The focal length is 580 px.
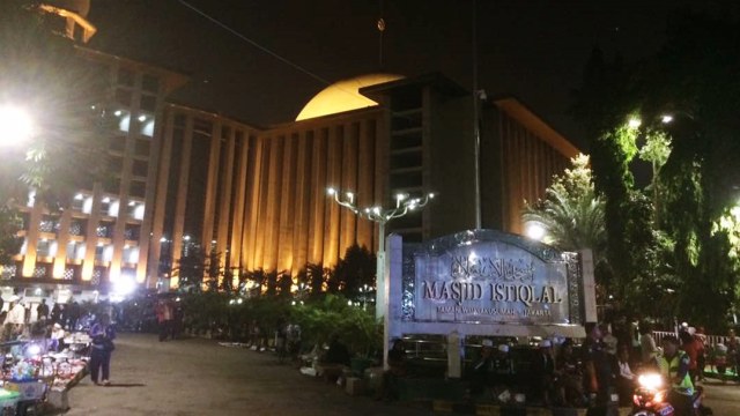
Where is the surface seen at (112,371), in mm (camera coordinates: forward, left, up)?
(14742, 6546, -4163)

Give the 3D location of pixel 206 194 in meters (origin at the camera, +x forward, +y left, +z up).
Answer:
(63.03, 17.80, 1.45)

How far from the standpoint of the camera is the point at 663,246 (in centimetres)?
2345

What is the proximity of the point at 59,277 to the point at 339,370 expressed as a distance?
145ft

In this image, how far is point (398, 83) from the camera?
55969 millimetres

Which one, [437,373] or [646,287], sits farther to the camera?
[646,287]

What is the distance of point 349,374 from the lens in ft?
43.7

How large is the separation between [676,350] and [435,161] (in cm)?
4708

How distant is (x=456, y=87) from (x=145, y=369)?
47048 mm

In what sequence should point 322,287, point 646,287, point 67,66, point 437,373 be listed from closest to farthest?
1. point 67,66
2. point 437,373
3. point 646,287
4. point 322,287

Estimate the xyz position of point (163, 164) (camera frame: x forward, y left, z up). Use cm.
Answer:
(5906, 2104, 442)

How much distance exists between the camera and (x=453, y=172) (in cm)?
5719

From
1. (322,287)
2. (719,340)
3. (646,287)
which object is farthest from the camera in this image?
(322,287)

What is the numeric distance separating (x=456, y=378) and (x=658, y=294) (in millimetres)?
15654

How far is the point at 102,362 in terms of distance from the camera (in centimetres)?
1251

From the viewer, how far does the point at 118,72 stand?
2251 inches

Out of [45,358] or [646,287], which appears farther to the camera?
[646,287]

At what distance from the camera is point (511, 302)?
42.5 ft

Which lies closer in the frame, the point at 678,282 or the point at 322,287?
the point at 678,282

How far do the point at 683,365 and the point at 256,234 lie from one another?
61.2 meters

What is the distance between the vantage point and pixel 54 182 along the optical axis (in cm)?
1056

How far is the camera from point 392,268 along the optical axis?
497 inches

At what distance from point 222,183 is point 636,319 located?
4976cm
